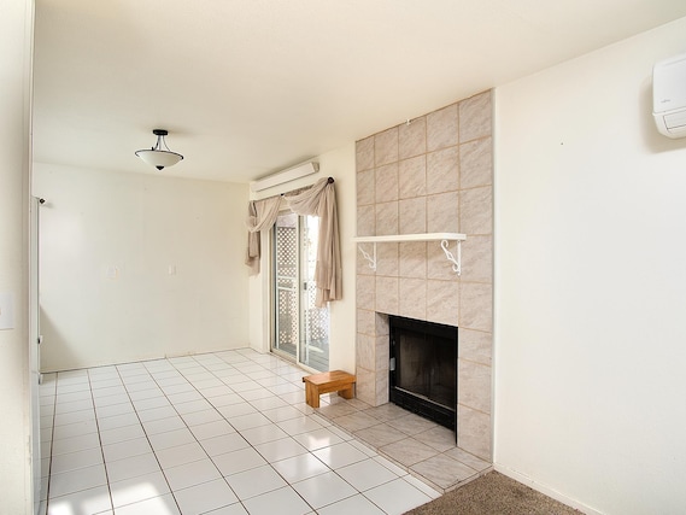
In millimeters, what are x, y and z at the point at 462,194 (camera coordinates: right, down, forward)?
(824, -433, 2694)

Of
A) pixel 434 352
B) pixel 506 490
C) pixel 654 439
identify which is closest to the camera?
pixel 654 439

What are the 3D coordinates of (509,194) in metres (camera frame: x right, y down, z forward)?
(1.04, -0.39, 2.43)

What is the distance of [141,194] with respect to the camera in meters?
5.08

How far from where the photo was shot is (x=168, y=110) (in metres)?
2.90

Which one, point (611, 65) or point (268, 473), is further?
point (268, 473)

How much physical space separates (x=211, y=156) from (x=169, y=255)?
176cm

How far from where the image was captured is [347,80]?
2.40m

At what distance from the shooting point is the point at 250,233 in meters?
5.60

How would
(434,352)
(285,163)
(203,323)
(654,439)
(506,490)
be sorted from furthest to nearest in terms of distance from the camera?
(203,323) → (285,163) → (434,352) → (506,490) → (654,439)

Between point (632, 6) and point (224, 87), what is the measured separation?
7.08ft

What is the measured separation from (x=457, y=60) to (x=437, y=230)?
3.80ft

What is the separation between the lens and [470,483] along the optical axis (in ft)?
7.60

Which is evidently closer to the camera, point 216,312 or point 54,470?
point 54,470

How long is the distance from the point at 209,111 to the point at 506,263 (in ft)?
7.75

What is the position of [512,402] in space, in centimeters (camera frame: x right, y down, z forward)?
(105, 89, 240)

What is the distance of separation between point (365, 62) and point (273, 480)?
251 centimetres

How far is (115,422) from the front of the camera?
128 inches

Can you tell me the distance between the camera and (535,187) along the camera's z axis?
2.29 meters

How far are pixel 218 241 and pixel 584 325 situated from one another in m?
4.74

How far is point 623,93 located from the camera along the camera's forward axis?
192 cm

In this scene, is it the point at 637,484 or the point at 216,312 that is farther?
the point at 216,312

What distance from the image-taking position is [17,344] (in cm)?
141
